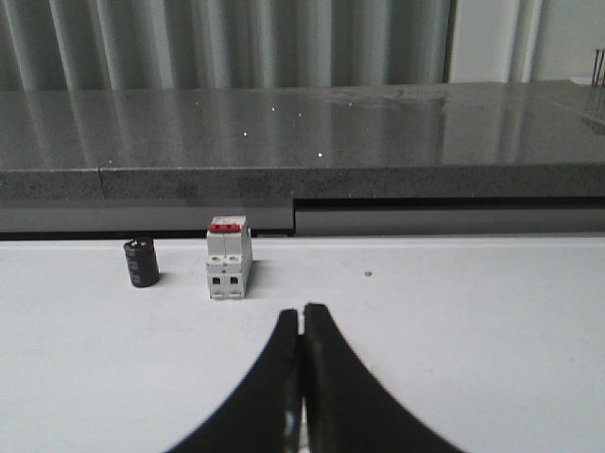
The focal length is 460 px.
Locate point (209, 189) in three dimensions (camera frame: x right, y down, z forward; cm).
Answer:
(-10.8, -3.2, 55.9)

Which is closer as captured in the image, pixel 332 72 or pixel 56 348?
pixel 56 348

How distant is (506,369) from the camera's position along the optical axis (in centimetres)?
37.3

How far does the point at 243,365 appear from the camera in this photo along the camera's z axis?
38.7cm

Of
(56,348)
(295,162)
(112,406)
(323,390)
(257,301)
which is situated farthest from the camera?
(295,162)

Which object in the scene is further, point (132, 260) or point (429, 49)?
point (429, 49)

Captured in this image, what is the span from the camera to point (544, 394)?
1.143 feet

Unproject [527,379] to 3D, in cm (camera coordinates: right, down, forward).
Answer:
(17.7, 12.7, 36.3)

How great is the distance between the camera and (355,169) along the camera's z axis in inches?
21.29

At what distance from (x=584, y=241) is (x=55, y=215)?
0.654 m

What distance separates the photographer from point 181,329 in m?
0.431

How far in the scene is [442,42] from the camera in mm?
977

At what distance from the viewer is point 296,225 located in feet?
1.966

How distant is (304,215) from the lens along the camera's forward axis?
0.593 meters

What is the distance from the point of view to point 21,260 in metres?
0.563

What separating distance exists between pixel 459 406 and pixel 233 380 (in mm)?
171

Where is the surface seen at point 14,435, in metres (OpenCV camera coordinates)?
(-0.200, 0.155, 0.328)

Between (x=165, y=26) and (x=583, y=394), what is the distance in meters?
0.953

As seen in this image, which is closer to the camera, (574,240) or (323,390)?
(323,390)

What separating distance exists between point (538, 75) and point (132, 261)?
0.938m

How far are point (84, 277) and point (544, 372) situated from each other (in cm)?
45.9

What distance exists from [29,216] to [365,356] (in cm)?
46.8

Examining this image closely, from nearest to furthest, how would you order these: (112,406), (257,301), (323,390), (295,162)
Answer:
1. (323,390)
2. (112,406)
3. (257,301)
4. (295,162)
